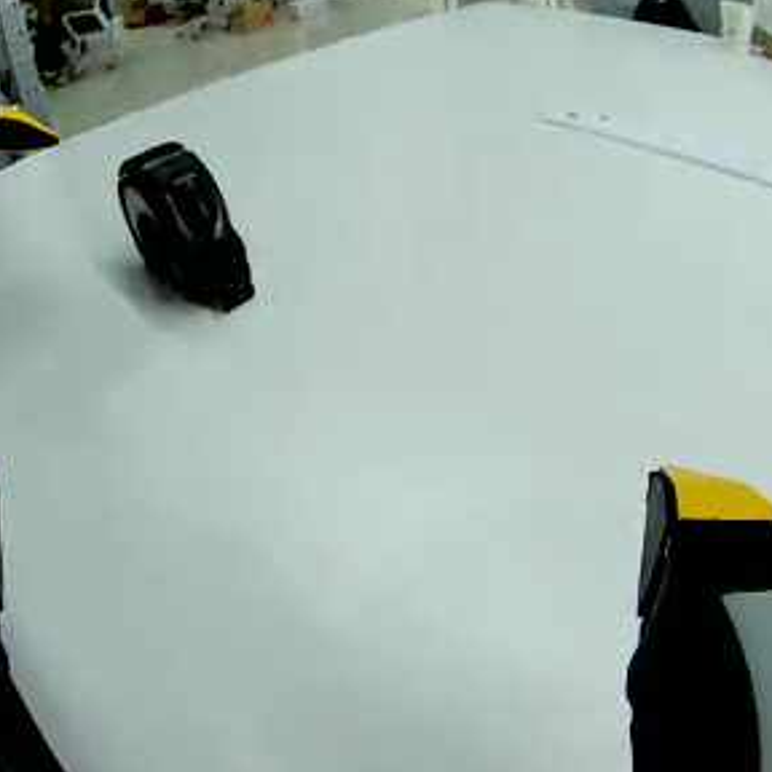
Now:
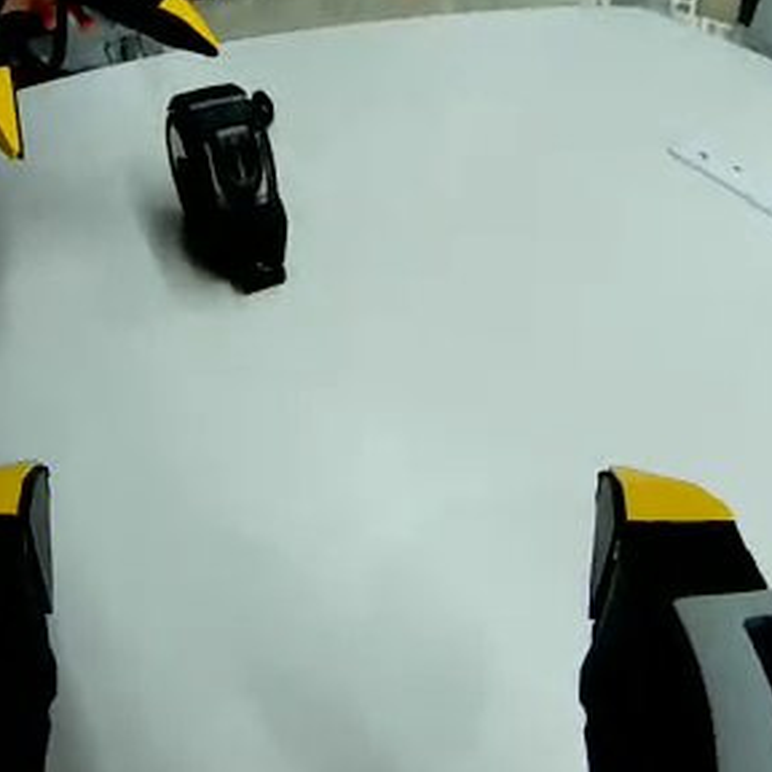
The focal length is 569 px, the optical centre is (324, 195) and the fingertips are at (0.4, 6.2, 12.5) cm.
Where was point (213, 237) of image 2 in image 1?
[185, 273]
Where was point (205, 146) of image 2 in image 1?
[165, 195]
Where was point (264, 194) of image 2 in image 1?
[219, 228]
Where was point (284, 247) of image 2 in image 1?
[248, 268]
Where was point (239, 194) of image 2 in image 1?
[203, 229]
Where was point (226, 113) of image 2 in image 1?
[175, 166]
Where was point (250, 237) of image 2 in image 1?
[216, 266]
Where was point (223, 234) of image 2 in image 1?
[195, 268]
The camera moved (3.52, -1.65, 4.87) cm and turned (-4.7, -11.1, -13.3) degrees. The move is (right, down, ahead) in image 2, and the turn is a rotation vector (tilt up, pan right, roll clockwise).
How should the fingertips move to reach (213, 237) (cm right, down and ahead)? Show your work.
Match in image 1: (185, 273)
Lens distortion: small
With the camera's turn undone = (185, 273) rotated by (4.7, 11.1, 13.3) degrees = (289, 204)
Shift in x = 289 - 213 = 76 px
Pixels from centre = 289 - 324 = -35 px
Depth = (focal length × move right - pixels from centre × move ahead) / shift = (569 × 3.52 - (-35) × 4.87) / 76 = (2002.88 - (-170.45)) / 76 = 2173.33 / 76 = 28.6 cm
Right of the camera = (x - centre x) × depth / focal length = (213 - 324) × 28.6 / 569 = -5.6 cm
Down from the camera = (y - centre y) × depth / focal length = (237 - 195) × 28.6 / 569 = 2.1 cm
Offset = (right, down, depth) - fingertips = (-5.6, 2.1, 28.6) - (0.4, 6.2, 12.5) = (-6.0, -4.1, 16.1) cm
Between the fingers? no
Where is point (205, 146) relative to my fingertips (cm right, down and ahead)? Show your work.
Match in image 1: (165, 195)
Lens distortion: small
With the camera's turn undone = (165, 195) rotated by (4.7, 11.1, 13.3) degrees = (287, 126)
Shift in x = 287 - 205 = 82 px
Pixels from centre = 287 - 324 = -37 px
Depth = (focal length × move right - pixels from centre × move ahead) / shift = (569 × 3.52 - (-37) × 4.87) / 82 = (2002.88 - (-180.19)) / 82 = 2183.07 / 82 = 26.6 cm
Right of the camera ≈ -5.7 cm
Down from the camera ≈ -2.4 cm
Offset = (right, down, depth) - fingertips = (-5.7, -2.4, 26.6) - (0.4, 6.2, 12.5) = (-6.1, -8.6, 14.1) cm
Between the fingers? no
